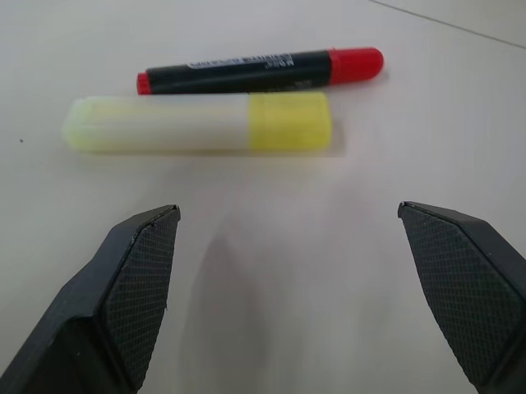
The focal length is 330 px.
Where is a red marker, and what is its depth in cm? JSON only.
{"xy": [306, 70], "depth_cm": 16.9}
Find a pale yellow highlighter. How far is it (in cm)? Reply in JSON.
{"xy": [267, 122], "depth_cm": 14.1}
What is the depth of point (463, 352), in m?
0.07
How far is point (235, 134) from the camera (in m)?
0.14
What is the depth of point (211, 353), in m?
0.10
